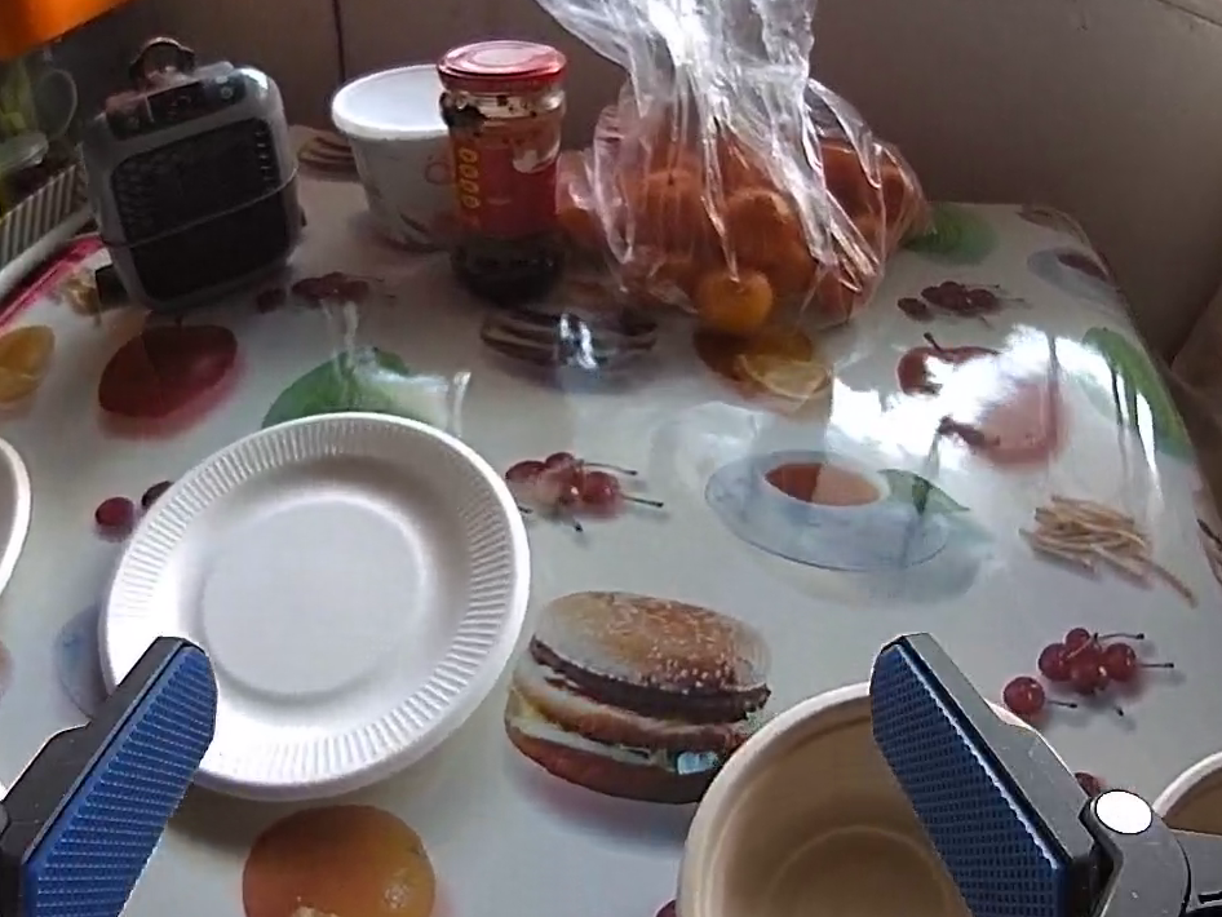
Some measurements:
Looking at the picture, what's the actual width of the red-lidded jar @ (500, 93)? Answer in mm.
Somewhere near 53 mm.
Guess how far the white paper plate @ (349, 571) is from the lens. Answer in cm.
I'd say 31.0 cm.
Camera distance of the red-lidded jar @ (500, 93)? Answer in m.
The depth is 0.360 m.
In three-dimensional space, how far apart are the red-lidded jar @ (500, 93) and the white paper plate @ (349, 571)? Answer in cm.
Roughly 23.0 cm in a straight line.
